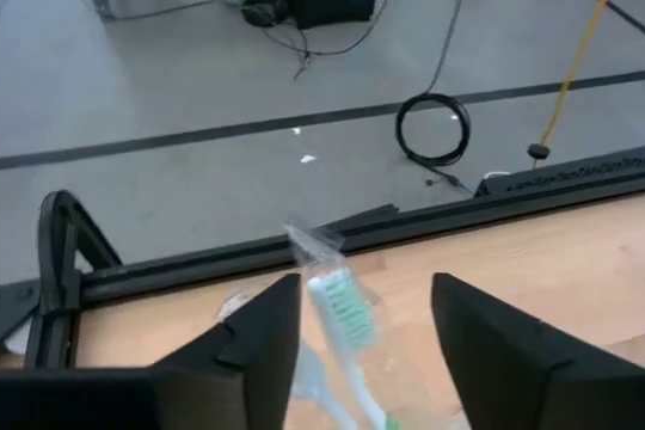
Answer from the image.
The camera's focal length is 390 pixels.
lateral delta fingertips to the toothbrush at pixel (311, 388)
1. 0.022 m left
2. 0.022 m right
1.
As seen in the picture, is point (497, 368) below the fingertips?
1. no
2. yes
2.
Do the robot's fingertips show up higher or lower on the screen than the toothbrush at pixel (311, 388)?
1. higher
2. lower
1.
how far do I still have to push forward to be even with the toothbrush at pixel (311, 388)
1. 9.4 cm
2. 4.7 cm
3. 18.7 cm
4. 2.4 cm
1.
